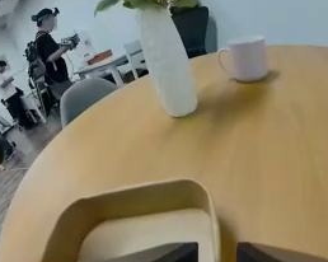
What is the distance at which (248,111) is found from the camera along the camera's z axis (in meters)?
0.32

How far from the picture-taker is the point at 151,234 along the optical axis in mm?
165

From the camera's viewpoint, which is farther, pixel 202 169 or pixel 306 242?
pixel 202 169

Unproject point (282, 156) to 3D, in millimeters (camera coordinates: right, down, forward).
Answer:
(145, 31, 204)

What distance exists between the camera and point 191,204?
6.58 inches

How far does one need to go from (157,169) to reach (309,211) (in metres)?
0.20

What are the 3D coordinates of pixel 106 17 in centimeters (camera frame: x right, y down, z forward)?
(-89.1, -164.4, 266.0)

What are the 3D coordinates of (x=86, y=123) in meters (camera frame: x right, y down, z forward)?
(-0.223, -0.022, 0.560)

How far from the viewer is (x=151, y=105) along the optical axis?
0.50 m

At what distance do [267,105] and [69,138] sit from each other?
0.49m

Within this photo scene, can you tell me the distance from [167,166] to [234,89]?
25.0 cm

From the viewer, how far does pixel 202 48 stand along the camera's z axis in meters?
1.63

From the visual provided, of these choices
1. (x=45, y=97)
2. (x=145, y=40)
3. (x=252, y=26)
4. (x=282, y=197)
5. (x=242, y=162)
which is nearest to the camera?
(x=282, y=197)

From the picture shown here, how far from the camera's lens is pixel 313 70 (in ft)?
1.23

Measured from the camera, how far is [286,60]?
1.573 ft

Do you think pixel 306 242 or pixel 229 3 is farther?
pixel 229 3

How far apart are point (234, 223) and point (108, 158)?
25.6 centimetres

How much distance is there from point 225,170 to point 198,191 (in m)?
0.08

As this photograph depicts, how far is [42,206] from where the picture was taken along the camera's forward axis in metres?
0.31

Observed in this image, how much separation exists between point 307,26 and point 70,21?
141.50 inches

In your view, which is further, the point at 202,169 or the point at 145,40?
the point at 145,40

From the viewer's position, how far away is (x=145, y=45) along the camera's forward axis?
0.32m

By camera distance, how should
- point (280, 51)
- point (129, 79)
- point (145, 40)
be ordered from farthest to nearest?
1. point (129, 79)
2. point (280, 51)
3. point (145, 40)
